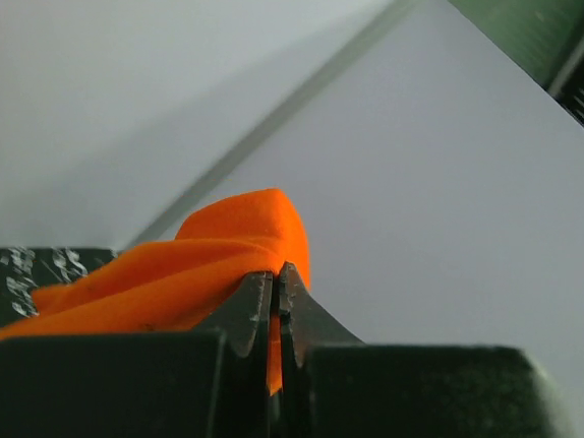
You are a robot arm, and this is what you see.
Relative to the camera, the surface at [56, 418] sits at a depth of 0.03 m.
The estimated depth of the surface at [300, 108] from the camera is 0.91 m.
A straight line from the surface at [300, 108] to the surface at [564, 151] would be 0.54 m long.
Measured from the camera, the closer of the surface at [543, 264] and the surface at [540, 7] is the surface at [543, 264].
